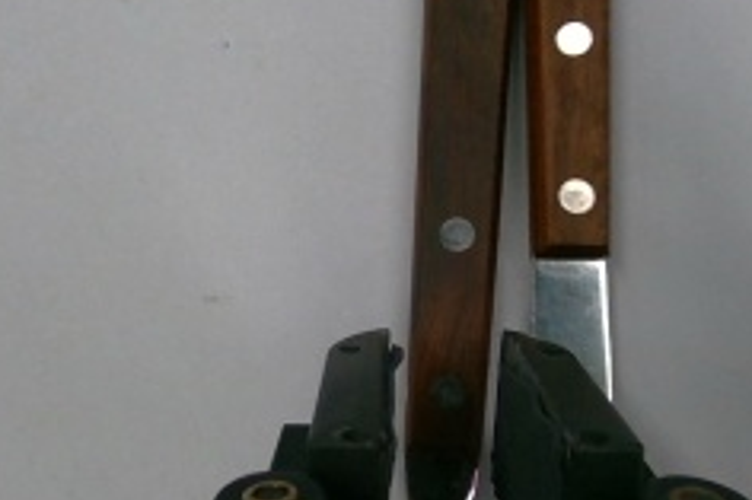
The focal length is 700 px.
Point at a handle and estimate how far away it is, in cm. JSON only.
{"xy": [552, 100], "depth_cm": 11.6}
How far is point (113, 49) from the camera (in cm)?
12.9
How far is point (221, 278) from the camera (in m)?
0.12
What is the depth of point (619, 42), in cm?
12.5
